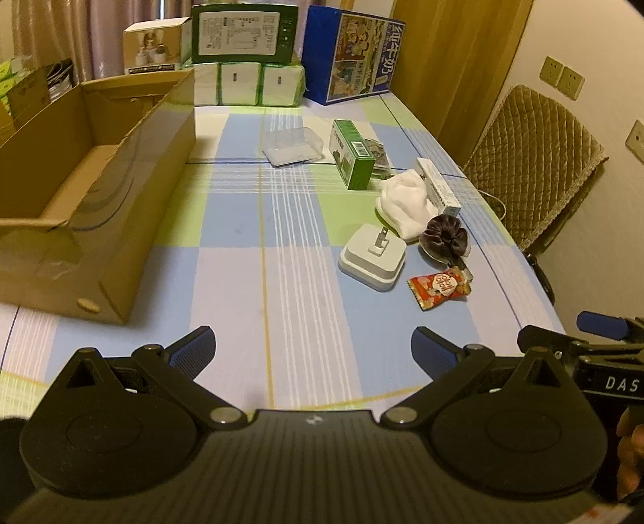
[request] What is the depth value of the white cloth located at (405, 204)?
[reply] ~363 mm
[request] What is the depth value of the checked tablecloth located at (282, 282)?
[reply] ~301 mm
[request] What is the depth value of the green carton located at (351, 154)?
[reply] ~396 mm
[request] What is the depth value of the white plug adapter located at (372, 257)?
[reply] ~303 mm
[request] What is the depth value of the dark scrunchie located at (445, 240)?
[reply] ~340 mm
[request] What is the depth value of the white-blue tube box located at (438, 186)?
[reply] ~405 mm
